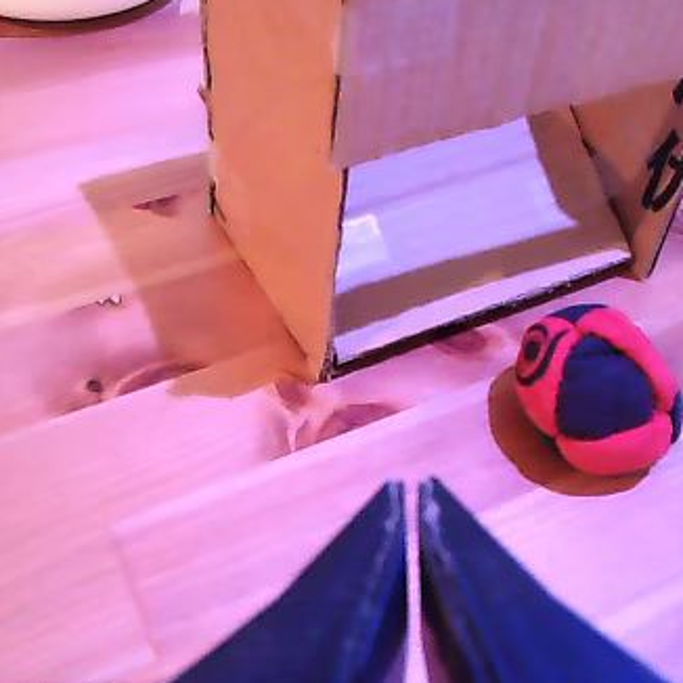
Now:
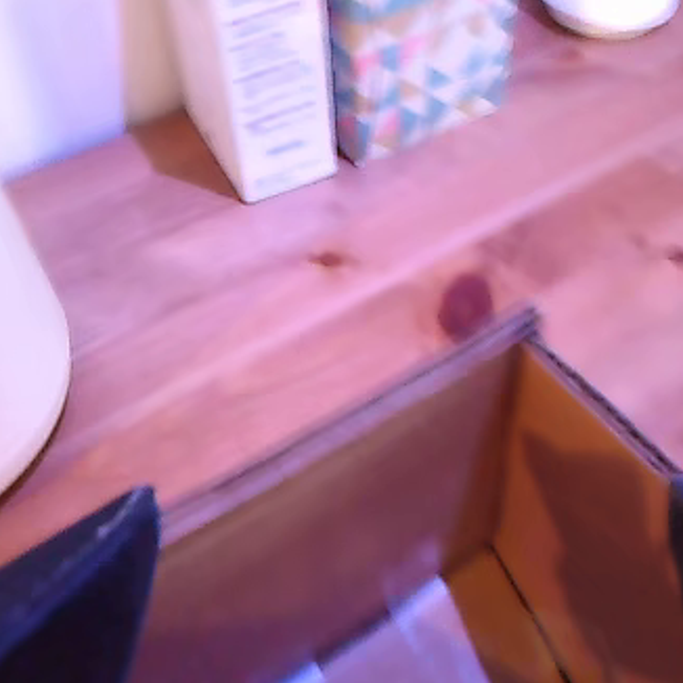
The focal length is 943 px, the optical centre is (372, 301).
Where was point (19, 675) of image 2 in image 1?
on the gripper
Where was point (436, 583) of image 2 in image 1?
hidden
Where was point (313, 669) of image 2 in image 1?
hidden
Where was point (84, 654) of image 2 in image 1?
on the gripper
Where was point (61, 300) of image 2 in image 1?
out of view
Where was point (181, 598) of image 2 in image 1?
out of view
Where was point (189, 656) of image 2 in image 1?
hidden
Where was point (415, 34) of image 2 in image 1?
out of view
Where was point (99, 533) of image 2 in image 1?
on the gripper
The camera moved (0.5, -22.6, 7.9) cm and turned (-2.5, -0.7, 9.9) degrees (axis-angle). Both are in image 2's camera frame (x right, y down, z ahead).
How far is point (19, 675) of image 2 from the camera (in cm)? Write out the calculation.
In image 1: it moves with the camera, so can't triangulate
Estimated depth: about 9.1 cm
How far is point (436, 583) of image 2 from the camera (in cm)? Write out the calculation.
In image 1: hidden, so can't triangulate
Estimated depth: about 33.3 cm
